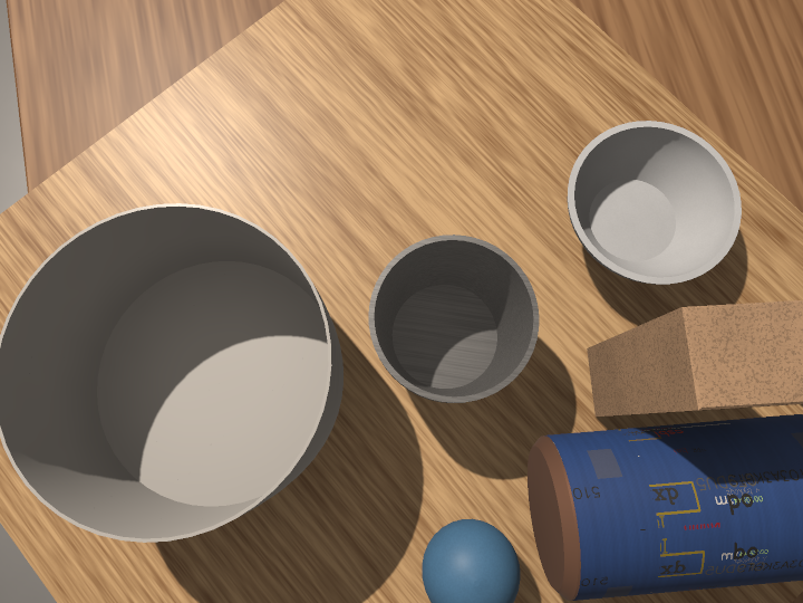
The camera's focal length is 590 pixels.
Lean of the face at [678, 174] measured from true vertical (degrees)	34
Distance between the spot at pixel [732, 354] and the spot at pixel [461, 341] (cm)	13.1
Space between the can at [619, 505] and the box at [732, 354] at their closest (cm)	0.5
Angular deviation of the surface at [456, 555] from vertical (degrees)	54
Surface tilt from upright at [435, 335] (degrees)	90
